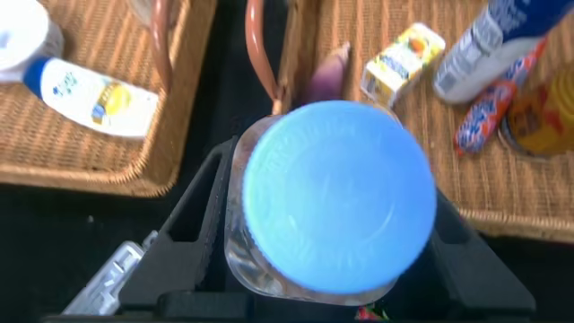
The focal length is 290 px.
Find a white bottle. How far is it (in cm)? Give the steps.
Location: (110, 106)
Endpoints: (79, 123), (96, 72)
Apparent span = √((96 - 79)² + (123 - 72)²) = 54 px
Physical span ≈ 5.9 cm
Depth = focal length × physical span / apparent span = 290 × 5.9 / 54 = 31.7 cm
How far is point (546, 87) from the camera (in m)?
0.252
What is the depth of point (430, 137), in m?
0.314
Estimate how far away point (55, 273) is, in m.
0.292
